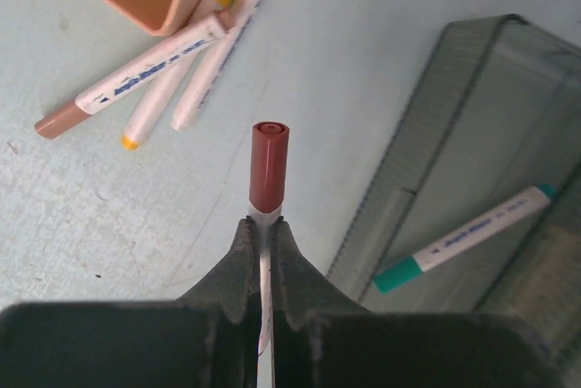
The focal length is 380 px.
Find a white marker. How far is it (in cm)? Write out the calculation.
Location: (531, 201)
Edge pixels: (376, 285), (552, 189)
Apparent span = sqrt((552 - 376)^2 + (285 - 189)^2) = 200 px
True span: about 12.4 cm
Depth = focal length * true span / apparent span = 380 * 12.4 / 200 = 23.6 cm
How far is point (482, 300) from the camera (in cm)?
20.8
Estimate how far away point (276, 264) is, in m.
0.099
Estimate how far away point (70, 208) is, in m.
0.235
